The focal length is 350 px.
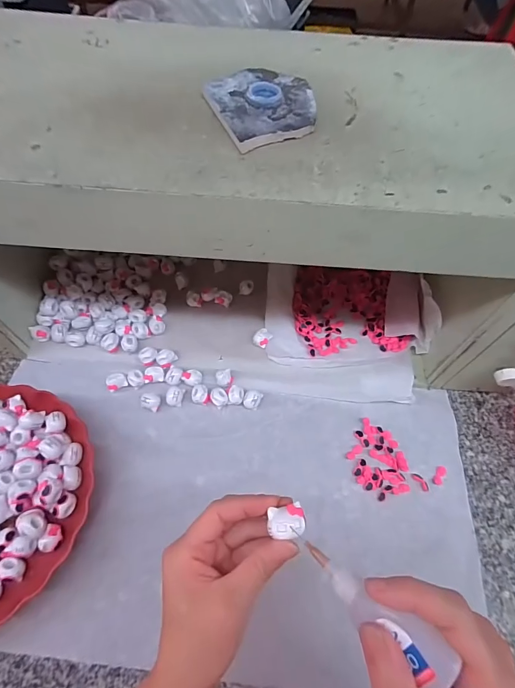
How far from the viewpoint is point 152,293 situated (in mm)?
525

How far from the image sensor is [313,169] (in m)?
0.260

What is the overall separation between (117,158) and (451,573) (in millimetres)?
511

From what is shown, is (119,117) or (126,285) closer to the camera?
(119,117)

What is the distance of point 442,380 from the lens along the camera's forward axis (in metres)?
0.463

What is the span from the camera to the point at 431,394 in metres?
0.487

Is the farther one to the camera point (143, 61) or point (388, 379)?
point (388, 379)

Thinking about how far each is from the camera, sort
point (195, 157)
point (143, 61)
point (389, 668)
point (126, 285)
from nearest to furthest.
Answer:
point (389, 668) → point (195, 157) → point (143, 61) → point (126, 285)

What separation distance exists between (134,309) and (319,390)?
0.937ft

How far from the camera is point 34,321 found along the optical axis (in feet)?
1.591

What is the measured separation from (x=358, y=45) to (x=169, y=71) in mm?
208

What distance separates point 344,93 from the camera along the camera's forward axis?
0.319 metres

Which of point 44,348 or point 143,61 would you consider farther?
point 44,348

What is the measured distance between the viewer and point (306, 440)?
1.461ft

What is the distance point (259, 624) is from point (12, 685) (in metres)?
0.232

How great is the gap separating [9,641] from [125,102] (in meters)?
0.509

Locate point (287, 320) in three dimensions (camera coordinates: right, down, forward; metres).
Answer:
(0.044, -0.033, 0.507)

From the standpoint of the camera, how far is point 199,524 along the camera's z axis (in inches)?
9.17

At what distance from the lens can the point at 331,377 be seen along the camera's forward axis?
0.475m

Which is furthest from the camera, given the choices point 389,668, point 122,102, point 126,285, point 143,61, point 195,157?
point 126,285

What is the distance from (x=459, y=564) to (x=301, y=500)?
182 mm

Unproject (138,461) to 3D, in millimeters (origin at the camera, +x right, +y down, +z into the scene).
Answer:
(-144, 142, 422)

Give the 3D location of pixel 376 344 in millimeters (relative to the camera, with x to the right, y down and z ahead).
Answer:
(170, 2, 500)
